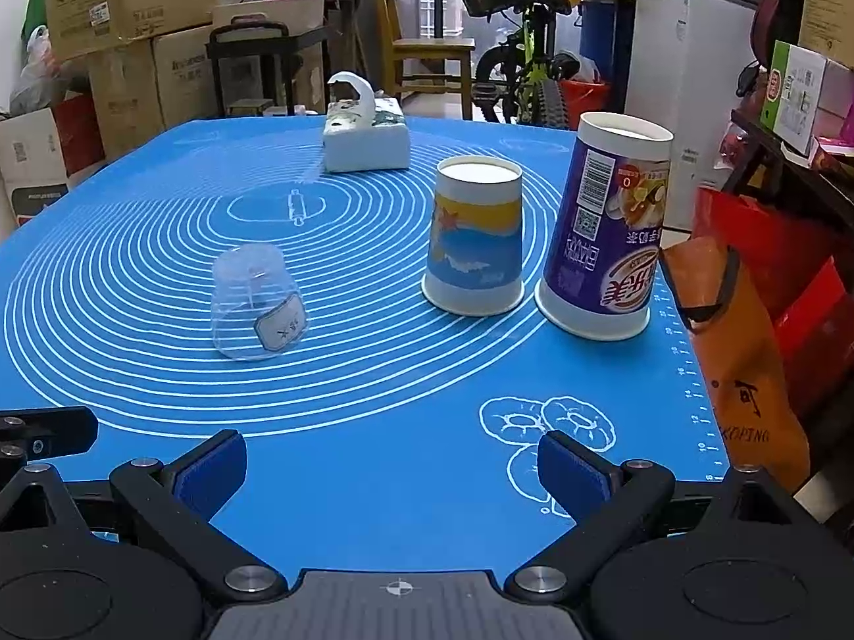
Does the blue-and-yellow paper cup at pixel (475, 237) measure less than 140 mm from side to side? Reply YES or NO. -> YES
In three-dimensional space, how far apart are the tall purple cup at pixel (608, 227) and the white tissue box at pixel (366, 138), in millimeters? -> 308
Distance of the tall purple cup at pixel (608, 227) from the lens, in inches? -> 9.8
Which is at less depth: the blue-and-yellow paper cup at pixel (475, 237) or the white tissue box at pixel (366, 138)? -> blue-and-yellow paper cup
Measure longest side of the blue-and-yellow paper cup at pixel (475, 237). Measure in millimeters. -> 100
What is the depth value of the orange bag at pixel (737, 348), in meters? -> 0.577
